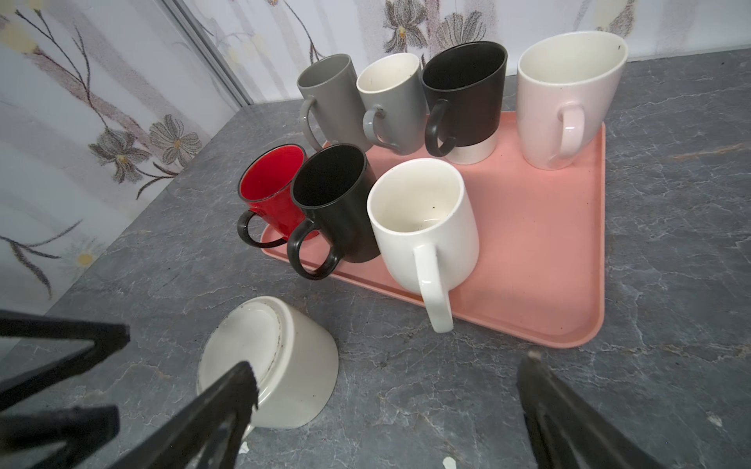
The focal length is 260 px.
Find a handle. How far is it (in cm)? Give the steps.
Pixel: (434, 294)
Endpoints: (421, 245), (444, 332)
Apparent size = sqrt((444 - 421)**2 + (332 - 245)**2) = 90 px
Physical size ~ 6.4 cm
Depth = focal length * physical size / apparent size = 260 * 6.4 / 90 = 18.5 cm
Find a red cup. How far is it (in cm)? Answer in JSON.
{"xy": [267, 178], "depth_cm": 34.3}
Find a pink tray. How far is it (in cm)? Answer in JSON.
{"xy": [533, 290], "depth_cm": 23.1}
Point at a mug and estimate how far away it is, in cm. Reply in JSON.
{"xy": [569, 72], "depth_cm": 25.7}
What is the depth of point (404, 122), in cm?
33.2
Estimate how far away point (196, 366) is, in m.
0.30
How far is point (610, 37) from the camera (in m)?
0.23
